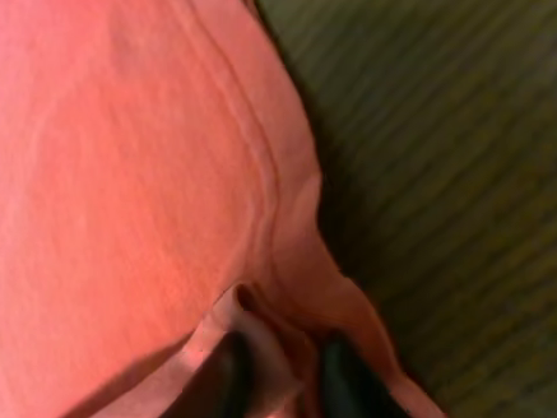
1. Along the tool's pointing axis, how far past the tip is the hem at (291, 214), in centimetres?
2.0cm
